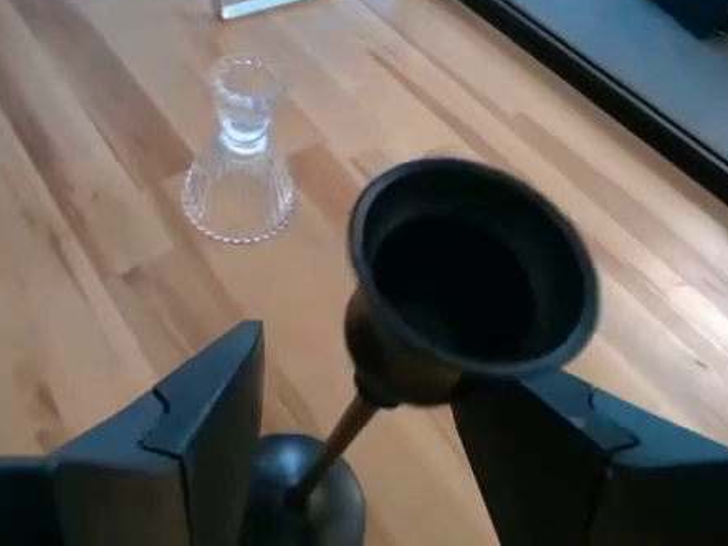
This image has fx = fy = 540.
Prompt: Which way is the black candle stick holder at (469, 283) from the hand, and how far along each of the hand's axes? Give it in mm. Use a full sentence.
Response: To touch the black candle stick holder at (469, 283), the robot must shift its gripper 15 millimeters right, 19 millimeters up and 15 millimeters back.

